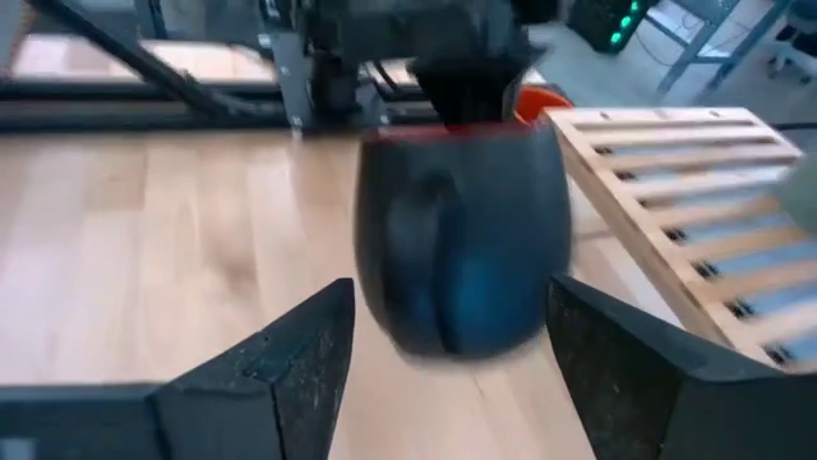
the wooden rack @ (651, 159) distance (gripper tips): 28.0 cm.
